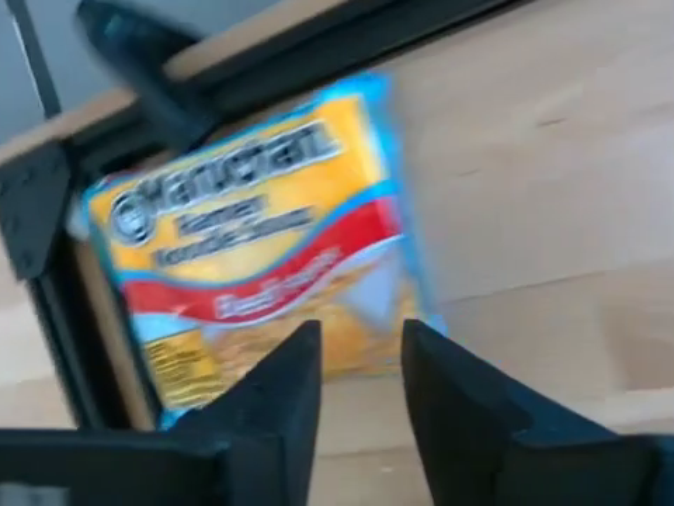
Let me know the depth of the surface at (x=70, y=338).
Answer: Around 216 mm
Let me know the depth of the single yellow packet @ (x=250, y=241).
Answer: Around 167 mm
Let me know the depth of the surface at (x=539, y=361).
Answer: Around 176 mm
